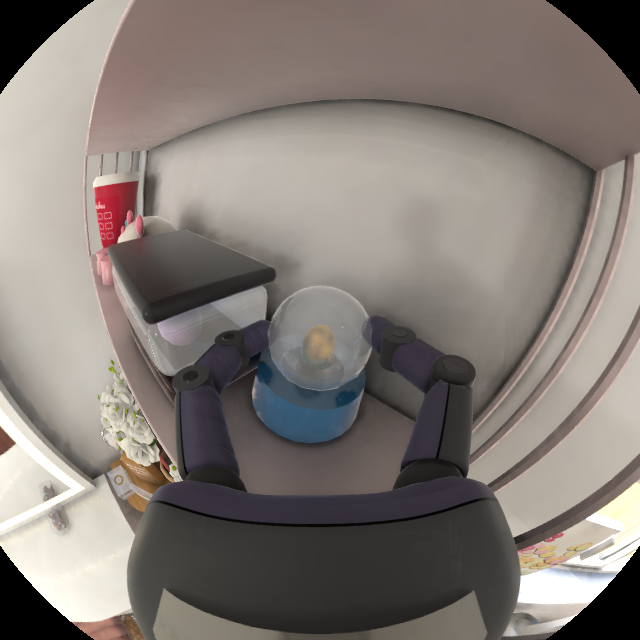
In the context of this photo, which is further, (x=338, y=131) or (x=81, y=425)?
(x=81, y=425)

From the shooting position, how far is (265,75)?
0.255 ft

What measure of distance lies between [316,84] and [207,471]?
182mm

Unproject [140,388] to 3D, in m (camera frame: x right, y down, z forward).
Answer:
(-0.129, 0.049, 0.130)

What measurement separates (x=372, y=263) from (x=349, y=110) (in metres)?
0.107

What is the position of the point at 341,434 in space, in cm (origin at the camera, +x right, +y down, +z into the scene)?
(1.4, 7.3, 13.8)

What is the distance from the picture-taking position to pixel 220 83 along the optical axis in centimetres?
8.3

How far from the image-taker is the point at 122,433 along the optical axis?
43.7cm

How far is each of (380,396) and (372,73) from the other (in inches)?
8.24

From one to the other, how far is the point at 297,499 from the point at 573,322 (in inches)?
6.11

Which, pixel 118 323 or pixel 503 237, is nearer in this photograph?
pixel 503 237

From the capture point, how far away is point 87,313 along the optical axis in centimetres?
40.1

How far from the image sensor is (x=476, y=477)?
14.1 centimetres

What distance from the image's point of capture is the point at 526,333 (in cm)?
9.8

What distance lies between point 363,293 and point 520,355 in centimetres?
11.1

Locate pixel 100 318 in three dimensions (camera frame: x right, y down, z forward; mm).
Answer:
(-590, -4, 440)

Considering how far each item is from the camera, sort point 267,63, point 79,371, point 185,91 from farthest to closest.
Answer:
1. point 79,371
2. point 185,91
3. point 267,63

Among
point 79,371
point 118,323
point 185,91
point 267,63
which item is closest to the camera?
point 267,63

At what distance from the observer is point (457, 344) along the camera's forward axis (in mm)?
127

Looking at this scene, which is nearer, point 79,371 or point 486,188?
point 486,188

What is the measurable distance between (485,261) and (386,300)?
67mm

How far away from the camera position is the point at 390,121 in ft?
0.332

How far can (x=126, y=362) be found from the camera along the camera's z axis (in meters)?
0.144
